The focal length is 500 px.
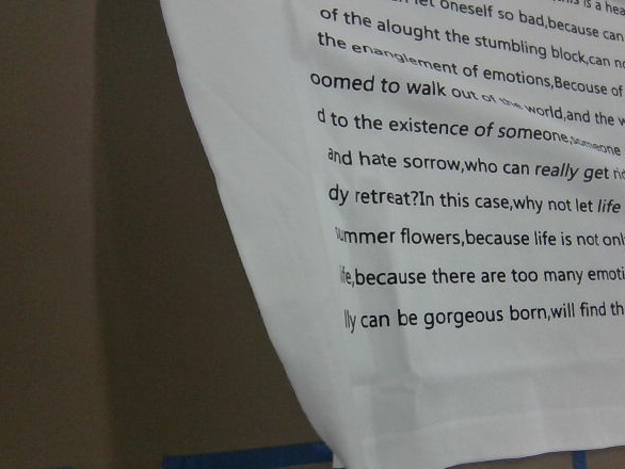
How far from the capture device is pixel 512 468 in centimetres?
27.6

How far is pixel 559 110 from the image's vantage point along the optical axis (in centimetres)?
33.1

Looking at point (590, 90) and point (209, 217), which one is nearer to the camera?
point (209, 217)

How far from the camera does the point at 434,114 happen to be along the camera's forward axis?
298 mm

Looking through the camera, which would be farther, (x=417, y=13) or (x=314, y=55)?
(x=417, y=13)

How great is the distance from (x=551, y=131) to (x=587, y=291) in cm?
10.4

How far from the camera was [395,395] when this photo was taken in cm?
26.2

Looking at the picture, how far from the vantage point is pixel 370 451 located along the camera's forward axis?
0.25 meters

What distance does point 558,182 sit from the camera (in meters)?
0.32

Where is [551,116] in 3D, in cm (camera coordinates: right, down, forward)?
(16.0, -7.9, 32.8)

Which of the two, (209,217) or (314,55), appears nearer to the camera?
(209,217)

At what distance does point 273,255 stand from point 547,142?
8.36 inches

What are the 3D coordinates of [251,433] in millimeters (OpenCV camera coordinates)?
(-30, 96, 241)

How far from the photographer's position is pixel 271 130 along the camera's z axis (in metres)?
0.22

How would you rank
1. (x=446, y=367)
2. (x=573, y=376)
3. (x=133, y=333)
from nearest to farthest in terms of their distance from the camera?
(x=133, y=333), (x=446, y=367), (x=573, y=376)

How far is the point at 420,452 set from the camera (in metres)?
0.26

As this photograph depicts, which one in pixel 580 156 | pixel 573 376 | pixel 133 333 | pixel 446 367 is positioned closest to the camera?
pixel 133 333

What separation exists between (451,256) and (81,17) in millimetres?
235

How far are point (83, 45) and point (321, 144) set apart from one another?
130 millimetres

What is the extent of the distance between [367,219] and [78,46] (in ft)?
0.56

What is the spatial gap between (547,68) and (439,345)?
0.675 feet

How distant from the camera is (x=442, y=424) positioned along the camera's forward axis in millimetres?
266

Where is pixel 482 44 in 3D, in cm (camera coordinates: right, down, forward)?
(11.1, -12.5, 32.2)
